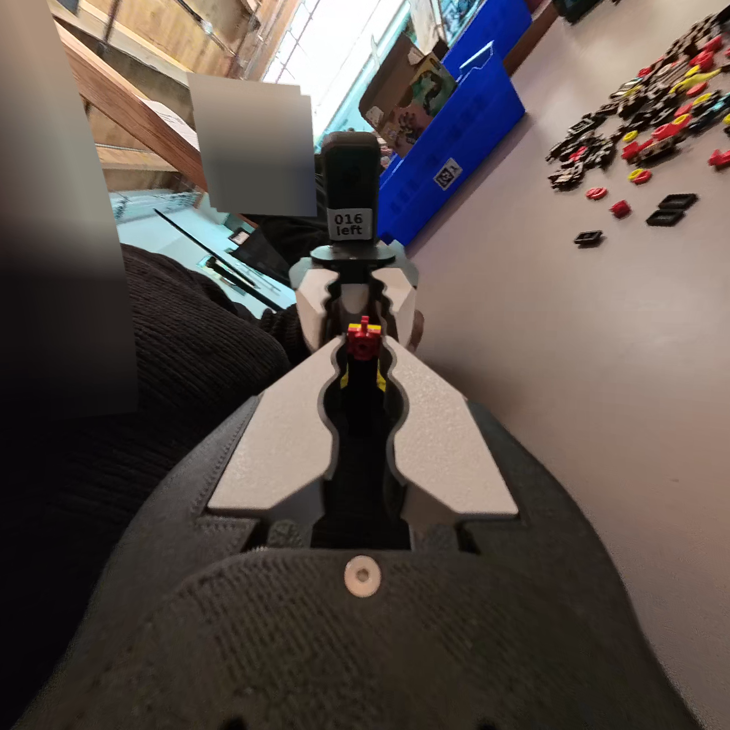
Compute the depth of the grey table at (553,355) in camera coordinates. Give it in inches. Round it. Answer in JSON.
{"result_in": 7}
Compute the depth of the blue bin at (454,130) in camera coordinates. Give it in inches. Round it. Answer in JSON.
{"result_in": 19}
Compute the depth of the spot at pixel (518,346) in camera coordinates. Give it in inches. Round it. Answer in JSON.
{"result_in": 9}
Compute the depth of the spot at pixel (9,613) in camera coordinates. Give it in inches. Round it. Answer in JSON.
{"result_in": 5}
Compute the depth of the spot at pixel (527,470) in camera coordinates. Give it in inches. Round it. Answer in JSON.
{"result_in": 3}
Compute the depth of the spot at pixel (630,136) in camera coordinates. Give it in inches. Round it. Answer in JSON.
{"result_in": 9}
